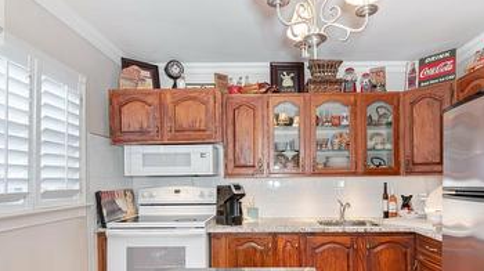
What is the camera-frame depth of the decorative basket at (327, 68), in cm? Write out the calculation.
Edges: (307, 62), (342, 62)
Real span across the view ≈ 32.5 cm
Span in the image = 342 - 307 = 35 px
Focal length ≈ 340 px
Depth = focal length · real span / span in the image = 340 · 32.5 / 35 = 315.7 cm
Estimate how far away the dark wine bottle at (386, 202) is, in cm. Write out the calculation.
Edges: (385, 182), (385, 218)
Real span across the view ≈ 36.4 cm
Span in the image = 218 - 182 = 36 px
Depth = focal length · real span / span in the image = 340 · 36.4 / 36 = 343.8 cm
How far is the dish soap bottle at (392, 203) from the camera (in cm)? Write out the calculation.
Edges: (392, 193), (393, 217)
Real span across the view ≈ 24.3 cm
Span in the image = √((393 - 392)² + (217 - 193)²) = 24 px
Depth = focal length · real span / span in the image = 340 · 24.3 / 24 = 344.2 cm
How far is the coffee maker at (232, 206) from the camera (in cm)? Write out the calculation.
Edges: (231, 183), (231, 225)
Real span across the view ≈ 38.7 cm
Span in the image = 225 - 183 = 42 px
Depth = focal length · real span / span in the image = 340 · 38.7 / 42 = 313.3 cm
